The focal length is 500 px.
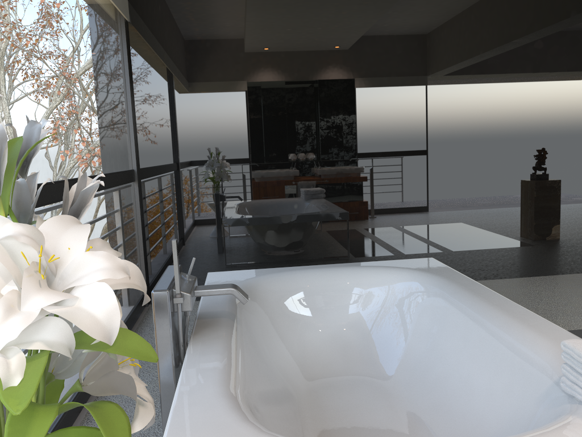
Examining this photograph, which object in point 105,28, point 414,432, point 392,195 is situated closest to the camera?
point 414,432

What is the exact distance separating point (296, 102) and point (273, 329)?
202cm

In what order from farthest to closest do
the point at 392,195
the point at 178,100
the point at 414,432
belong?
the point at 392,195 > the point at 178,100 > the point at 414,432

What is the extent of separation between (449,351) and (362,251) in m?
2.02

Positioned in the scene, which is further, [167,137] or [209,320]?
[167,137]

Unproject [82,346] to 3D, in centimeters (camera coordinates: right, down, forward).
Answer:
(-28, 18, 69)

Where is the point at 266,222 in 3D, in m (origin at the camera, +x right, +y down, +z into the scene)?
(-0.20, 0.07, 4.06)

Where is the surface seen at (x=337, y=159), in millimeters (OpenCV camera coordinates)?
(373, -437, 4054)

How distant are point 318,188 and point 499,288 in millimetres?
1654

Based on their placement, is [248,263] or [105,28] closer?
[248,263]

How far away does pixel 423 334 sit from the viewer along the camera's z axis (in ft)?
8.02

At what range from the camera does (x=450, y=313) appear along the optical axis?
2.27 meters

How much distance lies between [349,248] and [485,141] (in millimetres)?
1427

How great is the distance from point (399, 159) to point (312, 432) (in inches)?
102

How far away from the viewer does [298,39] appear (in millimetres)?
3911

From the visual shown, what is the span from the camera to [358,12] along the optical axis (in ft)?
12.9

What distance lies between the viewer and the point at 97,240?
77 cm

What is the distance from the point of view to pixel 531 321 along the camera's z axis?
73.2 inches

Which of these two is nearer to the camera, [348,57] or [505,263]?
[348,57]

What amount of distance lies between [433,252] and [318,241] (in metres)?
0.99

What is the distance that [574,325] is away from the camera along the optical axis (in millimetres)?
3169

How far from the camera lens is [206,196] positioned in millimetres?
3985

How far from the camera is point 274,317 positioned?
8.57ft
